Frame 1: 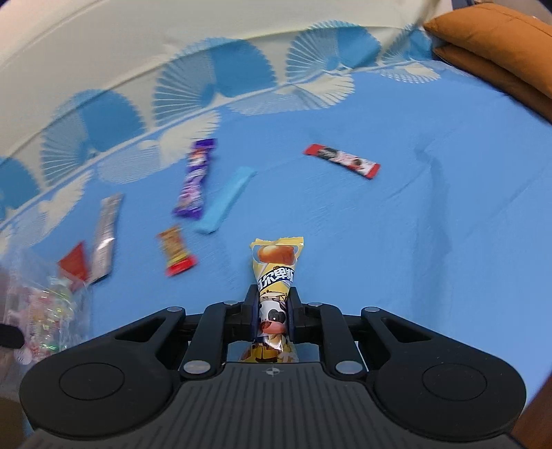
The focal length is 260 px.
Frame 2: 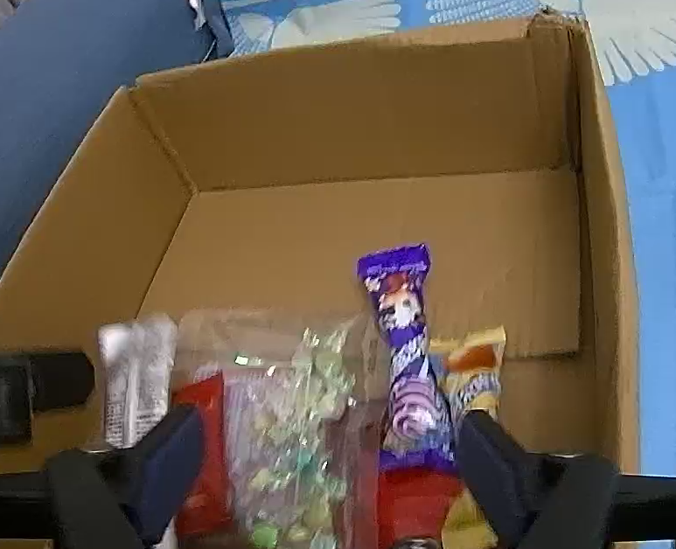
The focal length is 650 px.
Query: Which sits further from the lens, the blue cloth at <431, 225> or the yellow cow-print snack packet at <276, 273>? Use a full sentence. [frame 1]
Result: Between the yellow cow-print snack packet at <276, 273> and the blue cloth at <431, 225>, the more distant from the lens is the blue cloth.
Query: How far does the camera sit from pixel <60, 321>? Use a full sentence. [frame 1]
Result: Seen from the camera, pixel <60, 321> lies at a depth of 20.7 cm.
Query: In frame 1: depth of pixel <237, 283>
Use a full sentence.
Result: The z-distance from the camera to pixel <237, 283> is 21.3 cm.
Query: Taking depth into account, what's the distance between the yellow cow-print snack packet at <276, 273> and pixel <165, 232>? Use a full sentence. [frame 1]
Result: The yellow cow-print snack packet at <276, 273> and pixel <165, 232> are 18.1 cm apart.
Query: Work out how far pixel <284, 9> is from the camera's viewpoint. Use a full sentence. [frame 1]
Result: Along the camera's viewing axis, pixel <284, 9> is 40.7 cm out.
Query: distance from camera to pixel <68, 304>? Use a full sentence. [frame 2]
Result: The estimated depth of pixel <68, 304> from the camera is 34.1 cm.
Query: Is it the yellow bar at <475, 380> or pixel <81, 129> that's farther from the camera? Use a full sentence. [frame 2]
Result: For the yellow bar at <475, 380> versus pixel <81, 129>, the deeper object is pixel <81, 129>.
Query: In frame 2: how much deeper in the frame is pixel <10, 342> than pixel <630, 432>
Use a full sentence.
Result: The extra depth of pixel <10, 342> over pixel <630, 432> is 13.5 cm.
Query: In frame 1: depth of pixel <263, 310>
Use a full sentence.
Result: From the lens, pixel <263, 310> is about 11.9 cm away.
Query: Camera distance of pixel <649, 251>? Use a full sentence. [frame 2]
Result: In camera coordinates, pixel <649, 251> has a depth of 34.6 cm.
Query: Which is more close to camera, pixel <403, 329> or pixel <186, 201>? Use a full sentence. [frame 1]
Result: Of pixel <403, 329> and pixel <186, 201>, the one in front from the camera's view is pixel <403, 329>.
